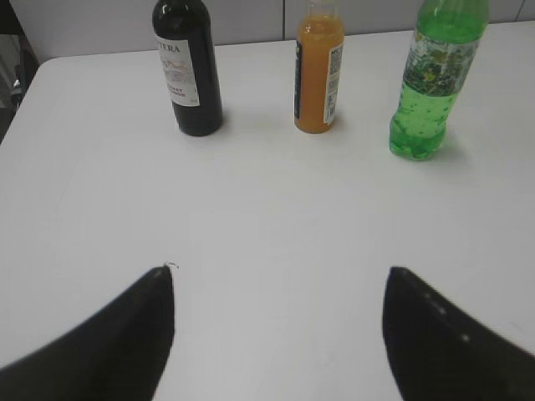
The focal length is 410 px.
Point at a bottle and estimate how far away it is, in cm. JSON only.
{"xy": [450, 27], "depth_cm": 34.4}
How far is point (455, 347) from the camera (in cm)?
7.9
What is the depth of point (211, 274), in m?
0.380
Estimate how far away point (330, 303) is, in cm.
35.7
